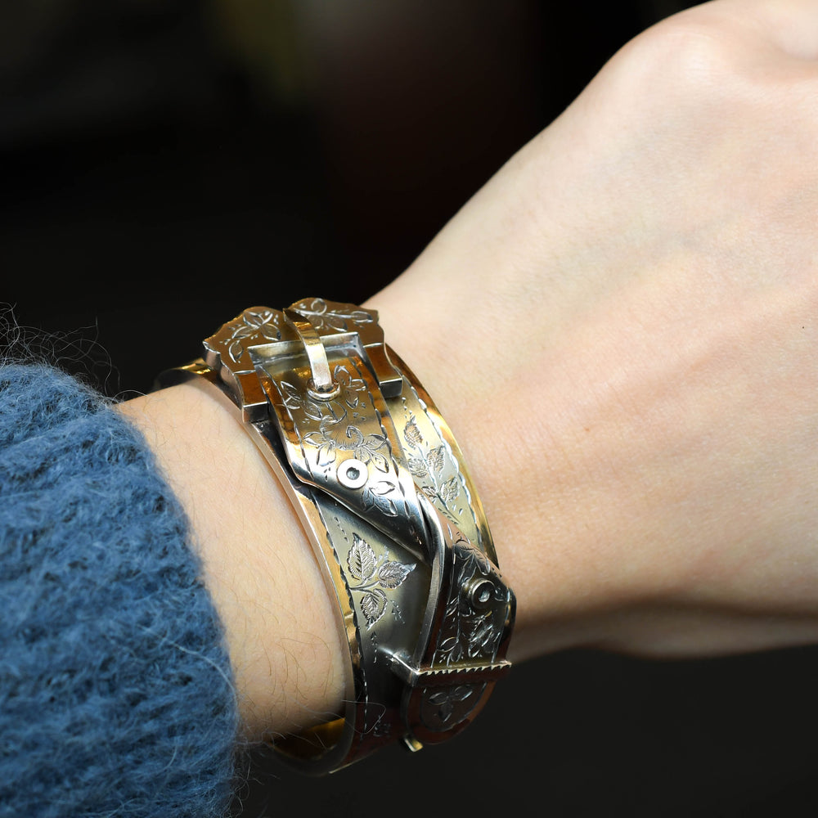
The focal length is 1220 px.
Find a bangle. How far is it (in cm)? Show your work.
Pixel: (371, 521)
Edges: (293, 305), (450, 737)
Apparent size = √((450 − 293)² + (737 − 305)²) = 460 px
Actual size ≈ 6.0 cm
Depth = focal length × actual size / apparent size = 1220 × 6.0 / 460 = 15.9 cm
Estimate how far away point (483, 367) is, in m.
0.183
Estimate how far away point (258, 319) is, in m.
0.175
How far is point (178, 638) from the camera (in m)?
0.146
